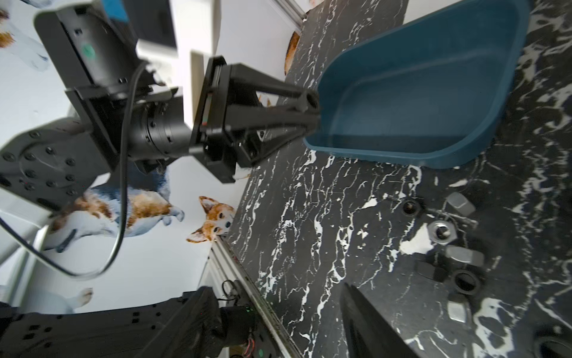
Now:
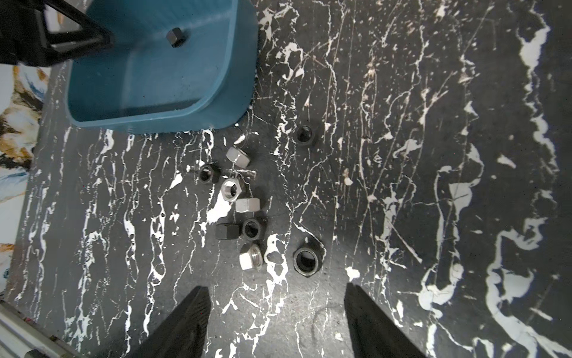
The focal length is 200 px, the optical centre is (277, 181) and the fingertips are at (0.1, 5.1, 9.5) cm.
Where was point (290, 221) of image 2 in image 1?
[528, 295]
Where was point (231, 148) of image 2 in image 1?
[454, 192]
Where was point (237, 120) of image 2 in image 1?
[461, 163]
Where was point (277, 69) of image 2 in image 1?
[538, 115]
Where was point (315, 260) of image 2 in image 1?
out of view
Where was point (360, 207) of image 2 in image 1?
out of view
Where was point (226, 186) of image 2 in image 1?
[436, 227]
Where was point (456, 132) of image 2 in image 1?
out of view
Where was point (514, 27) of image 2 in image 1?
out of view
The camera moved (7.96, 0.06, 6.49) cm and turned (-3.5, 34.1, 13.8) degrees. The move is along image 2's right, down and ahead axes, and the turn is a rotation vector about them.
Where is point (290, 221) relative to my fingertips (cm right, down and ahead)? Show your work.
Same point in image 1: (528, 295)
Lens distortion: small
With the camera's turn undone = (528, 295) rotated by (3.5, -34.1, -13.8) degrees = (348, 214)
Disparity in x = 348 - 290 = 58 px
Pixels from centre = 348 - 277 = 71 px
Depth = (focal length * move right - pixels from centre * move ahead) / disparity = (200 * 7.96 - 71 * 6.49) / 58 = (1592 - 460.79) / 58 = 1131.21 / 58 = 19.5 cm
Right of the camera ≈ 1.2 cm
Down from the camera ≈ 3.6 cm
Offset = (right, down, depth) - fingertips = (1.2, 3.6, 19.5) - (0.1, 5.1, 9.5) = (1.1, -1.5, 10.0) cm
Between the fingers? no
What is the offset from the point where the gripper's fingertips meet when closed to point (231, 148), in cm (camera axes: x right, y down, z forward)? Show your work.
Same point in image 1: (454, 192)
Lens distortion: small
With the camera's turn undone = (454, 192) rotated by (3.5, -34.1, -13.8) degrees = (301, 158)
Disparity in x = 301 - 231 = 70 px
Pixels from centre = 301 - 277 = 24 px
Depth = (focal length * move right - pixels from centre * move ahead) / disparity = (200 * 7.96 - 24 * 6.49) / 70 = (1592 - 155.76) / 70 = 1436.24 / 70 = 20.5 cm
Right of the camera ≈ -4.7 cm
Down from the camera ≈ -3.2 cm
Offset = (right, down, depth) - fingertips = (-4.7, -3.2, 20.5) - (0.1, 5.1, 9.5) = (-4.8, -8.3, 11.0) cm
Between the fingers? no
